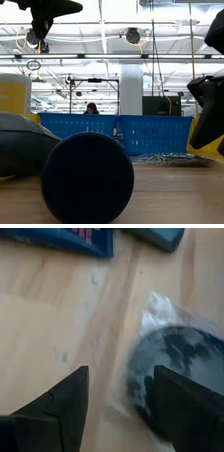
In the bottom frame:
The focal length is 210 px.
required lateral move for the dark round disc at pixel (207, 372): right
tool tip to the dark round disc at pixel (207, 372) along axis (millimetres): 18
